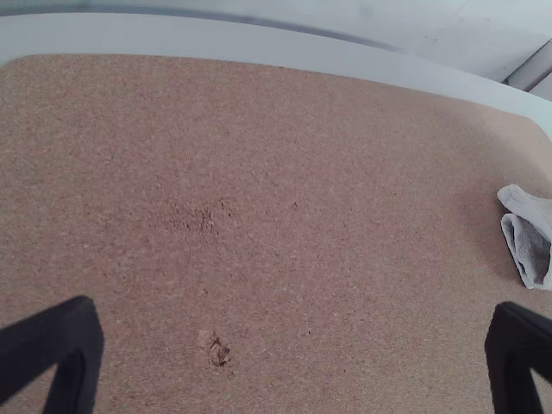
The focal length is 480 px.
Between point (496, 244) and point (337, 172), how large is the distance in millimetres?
166

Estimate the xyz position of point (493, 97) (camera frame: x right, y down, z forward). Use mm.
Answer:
(240, -144, 521)

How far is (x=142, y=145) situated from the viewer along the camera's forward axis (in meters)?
0.249

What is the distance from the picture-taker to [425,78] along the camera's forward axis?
0.447 m

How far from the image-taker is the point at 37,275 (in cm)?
18.8

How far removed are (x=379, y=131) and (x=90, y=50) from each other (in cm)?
22.3

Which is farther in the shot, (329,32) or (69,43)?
(329,32)

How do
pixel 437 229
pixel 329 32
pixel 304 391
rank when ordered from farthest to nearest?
pixel 329 32
pixel 437 229
pixel 304 391

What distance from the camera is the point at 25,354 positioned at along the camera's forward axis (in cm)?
6.2

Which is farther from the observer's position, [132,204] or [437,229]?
[437,229]

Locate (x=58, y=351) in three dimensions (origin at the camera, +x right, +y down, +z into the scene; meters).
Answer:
(-0.044, 0.025, 0.073)

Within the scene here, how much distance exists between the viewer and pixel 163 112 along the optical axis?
26.7 cm

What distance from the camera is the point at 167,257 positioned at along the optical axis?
0.228m

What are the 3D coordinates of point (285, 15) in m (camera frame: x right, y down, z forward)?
(-0.020, -0.320, 0.701)

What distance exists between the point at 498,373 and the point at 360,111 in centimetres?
29.5

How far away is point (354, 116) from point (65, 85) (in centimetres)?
21.3

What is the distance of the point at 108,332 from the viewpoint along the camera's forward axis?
195 millimetres

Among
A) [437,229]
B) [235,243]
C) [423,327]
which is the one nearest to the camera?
[235,243]

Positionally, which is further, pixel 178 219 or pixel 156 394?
pixel 178 219

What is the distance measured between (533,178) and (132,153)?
42.7 cm

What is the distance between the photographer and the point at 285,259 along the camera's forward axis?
0.263 metres

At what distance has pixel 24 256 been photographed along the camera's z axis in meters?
0.188

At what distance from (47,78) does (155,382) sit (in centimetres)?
18.3
